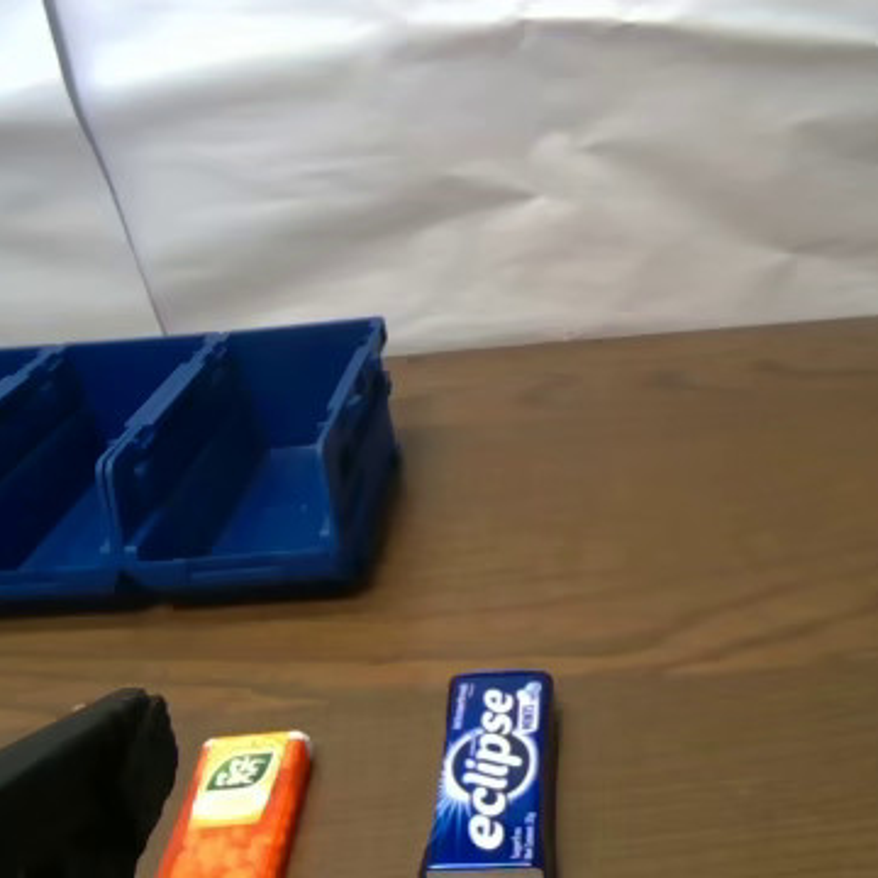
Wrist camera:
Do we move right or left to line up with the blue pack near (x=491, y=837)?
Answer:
Left.
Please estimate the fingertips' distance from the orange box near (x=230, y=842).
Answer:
Around 21.1cm.
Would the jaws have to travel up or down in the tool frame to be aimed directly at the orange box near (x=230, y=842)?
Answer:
Down.
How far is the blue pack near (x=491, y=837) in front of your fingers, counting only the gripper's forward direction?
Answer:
Around 8.4cm.
